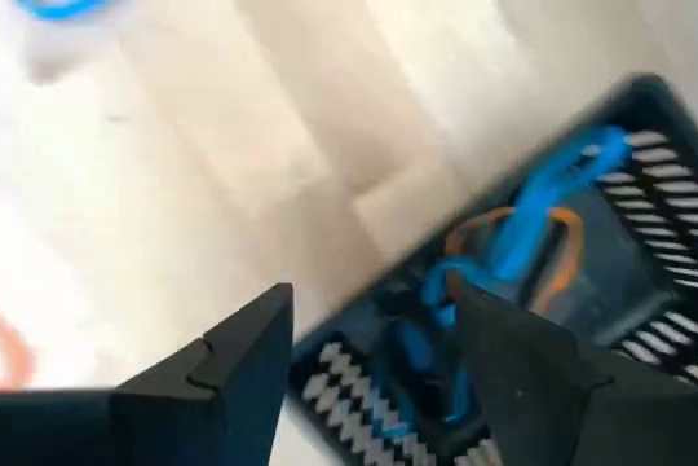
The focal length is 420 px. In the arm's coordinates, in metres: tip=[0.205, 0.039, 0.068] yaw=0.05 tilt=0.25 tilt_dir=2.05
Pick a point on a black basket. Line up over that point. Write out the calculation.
Black basket: pixel (659, 298)
Spot straight below the gripper: (382, 278)
Error right in the image ≈ 0.119 m
Error up in the image ≈ -0.019 m
Image right, in the arm's axes = (cos(yaw), sin(yaw)) = (cos(0.05), sin(0.05)) = (0.999, 0.050)
Image up, in the arm's axes = (-sin(yaw), cos(yaw)) = (-0.050, 0.999)
Move = error right · image right + error up · image up = 0.119 · (0.999, 0.050) + (-0.019) · (-0.050, 0.999) = (0.120, -0.013) m
Goal = tip + move = (0.205, 0.039) + (0.120, -0.013) = (0.325, 0.026) m
Distance to move = √(0.120² + (-0.013)²) = 0.121 m
Lined up to begin with (within 0.02 m)? 0.121 ≥ 0.02, so no
